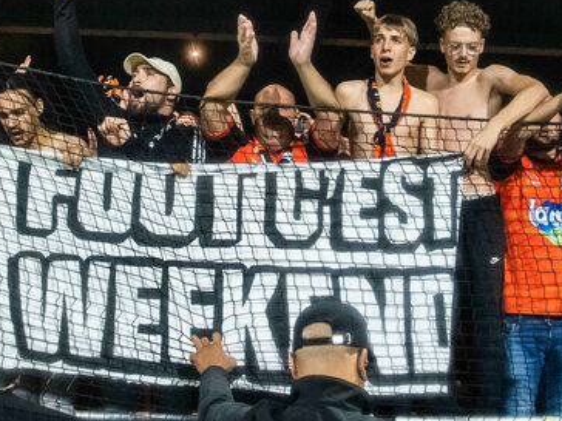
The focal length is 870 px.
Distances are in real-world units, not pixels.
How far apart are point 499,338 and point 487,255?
38cm

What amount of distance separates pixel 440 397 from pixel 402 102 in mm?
1470

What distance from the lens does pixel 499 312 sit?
387 cm

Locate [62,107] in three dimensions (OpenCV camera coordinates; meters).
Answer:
(-1.00, -0.47, 3.99)

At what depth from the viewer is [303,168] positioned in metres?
3.94

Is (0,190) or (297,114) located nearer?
(0,190)

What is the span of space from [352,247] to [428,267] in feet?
1.11

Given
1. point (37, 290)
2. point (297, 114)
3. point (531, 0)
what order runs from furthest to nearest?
point (531, 0) > point (297, 114) > point (37, 290)

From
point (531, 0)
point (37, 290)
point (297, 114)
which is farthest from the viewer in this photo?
point (531, 0)

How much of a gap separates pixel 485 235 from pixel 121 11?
643 cm

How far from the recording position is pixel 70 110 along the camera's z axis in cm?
420

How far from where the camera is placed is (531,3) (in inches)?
362

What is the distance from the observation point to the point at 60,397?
371 centimetres

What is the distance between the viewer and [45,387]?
374cm

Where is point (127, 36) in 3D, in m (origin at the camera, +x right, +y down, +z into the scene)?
(-1.73, -1.96, 9.79)

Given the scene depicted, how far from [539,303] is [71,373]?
2.03 meters

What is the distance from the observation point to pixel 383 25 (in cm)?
446

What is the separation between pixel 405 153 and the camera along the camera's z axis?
415cm

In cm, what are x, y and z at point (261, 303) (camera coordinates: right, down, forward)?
(-8, 40, 375)

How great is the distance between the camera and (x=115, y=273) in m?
3.74

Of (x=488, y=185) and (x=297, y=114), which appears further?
(x=297, y=114)

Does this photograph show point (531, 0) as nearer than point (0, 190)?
No

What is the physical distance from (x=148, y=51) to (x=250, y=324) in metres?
7.22
